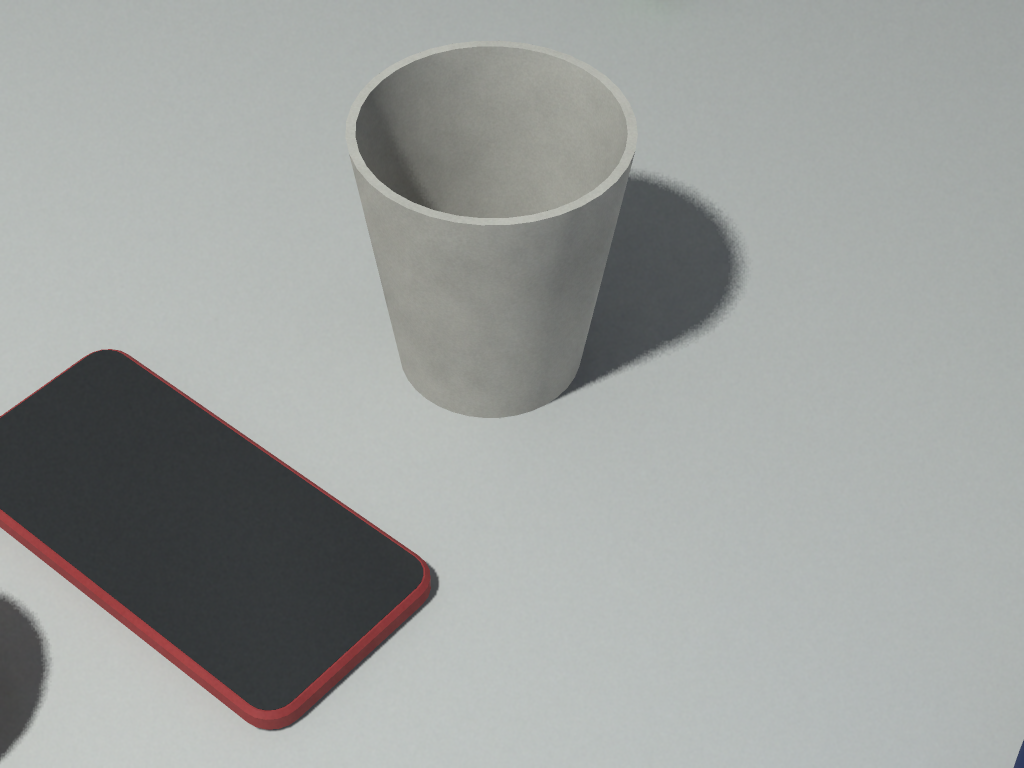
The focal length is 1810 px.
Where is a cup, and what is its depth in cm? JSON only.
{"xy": [491, 157], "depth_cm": 59.6}
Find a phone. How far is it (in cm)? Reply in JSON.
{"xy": [200, 538], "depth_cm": 54.5}
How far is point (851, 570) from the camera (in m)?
0.550
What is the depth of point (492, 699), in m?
0.517
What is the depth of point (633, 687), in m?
0.520
